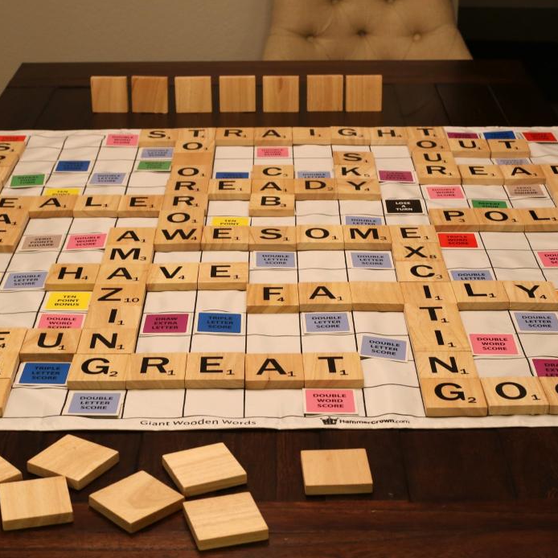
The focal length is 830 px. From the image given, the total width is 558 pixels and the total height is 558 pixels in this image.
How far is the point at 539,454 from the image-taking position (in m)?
1.22

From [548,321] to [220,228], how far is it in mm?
684

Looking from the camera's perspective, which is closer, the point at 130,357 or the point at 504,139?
the point at 130,357

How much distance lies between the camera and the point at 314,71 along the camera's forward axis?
2528 millimetres

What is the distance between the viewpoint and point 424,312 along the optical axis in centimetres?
151

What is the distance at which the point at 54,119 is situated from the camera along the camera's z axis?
7.61ft

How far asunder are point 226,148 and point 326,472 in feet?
3.87

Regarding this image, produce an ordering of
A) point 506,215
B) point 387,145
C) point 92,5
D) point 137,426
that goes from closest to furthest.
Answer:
1. point 137,426
2. point 506,215
3. point 387,145
4. point 92,5

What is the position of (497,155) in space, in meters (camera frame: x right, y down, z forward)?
(0.55, -0.31, 2.10)

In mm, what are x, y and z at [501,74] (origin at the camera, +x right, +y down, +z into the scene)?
(687, -633, 2585)

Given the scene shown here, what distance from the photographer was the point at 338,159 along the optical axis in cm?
206

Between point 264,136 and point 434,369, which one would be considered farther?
point 264,136

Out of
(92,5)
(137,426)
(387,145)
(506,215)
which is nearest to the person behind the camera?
(137,426)

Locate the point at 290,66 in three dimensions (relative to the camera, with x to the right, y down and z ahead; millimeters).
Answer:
(36, -658, 2580)

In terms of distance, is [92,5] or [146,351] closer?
[146,351]

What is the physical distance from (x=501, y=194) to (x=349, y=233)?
435 millimetres

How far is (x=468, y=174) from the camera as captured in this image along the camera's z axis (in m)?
1.99

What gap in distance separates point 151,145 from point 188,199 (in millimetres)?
336

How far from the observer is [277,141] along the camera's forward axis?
7.05ft

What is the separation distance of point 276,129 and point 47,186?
0.61 m

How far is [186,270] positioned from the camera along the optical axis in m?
1.62

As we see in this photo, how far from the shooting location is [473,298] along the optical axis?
5.03 feet

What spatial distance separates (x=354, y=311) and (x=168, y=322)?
0.34 metres
